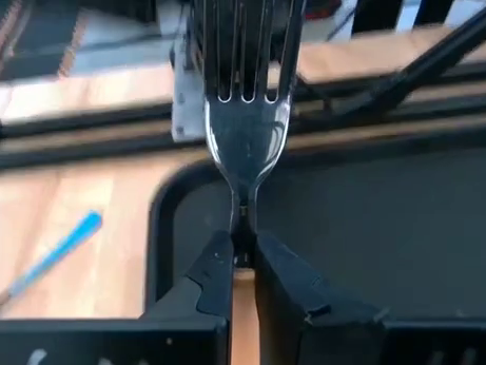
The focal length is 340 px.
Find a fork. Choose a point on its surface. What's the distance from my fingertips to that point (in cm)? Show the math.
Where the fingertips would meet: at (245, 253), depth ≈ 11.0 cm
Fork: at (247, 117), depth ≈ 10.3 cm
Forward = object depth − fingertip depth = 10.3 − 11.0 = -0.7 cm
Right of the fingertips ≈ 0.0 cm
Down from the fingertips ≈ -4.2 cm
Total distance = √(forward² + right² + down²) = √((-0.7)² + 0.0² + (-4.2)²) = 4.3 cm
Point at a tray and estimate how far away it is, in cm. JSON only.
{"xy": [411, 214], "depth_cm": 30.4}
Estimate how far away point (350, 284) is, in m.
0.278
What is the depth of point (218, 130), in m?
0.104
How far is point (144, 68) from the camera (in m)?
0.470
